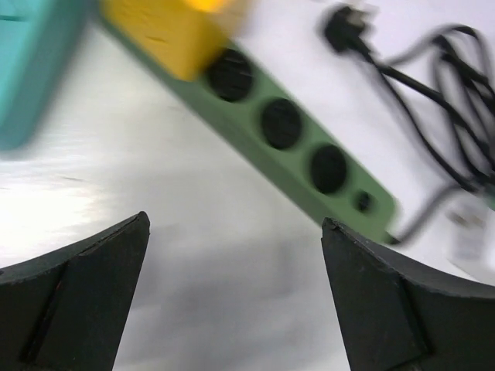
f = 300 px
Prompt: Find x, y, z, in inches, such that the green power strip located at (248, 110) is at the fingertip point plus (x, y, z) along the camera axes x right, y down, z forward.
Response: 0.3, -2.6, 1.7

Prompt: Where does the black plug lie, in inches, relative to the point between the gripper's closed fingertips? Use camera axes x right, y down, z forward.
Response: 3.4, -6.0, 3.9

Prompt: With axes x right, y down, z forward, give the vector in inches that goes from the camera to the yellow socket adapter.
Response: -1.2, -2.8, 5.6

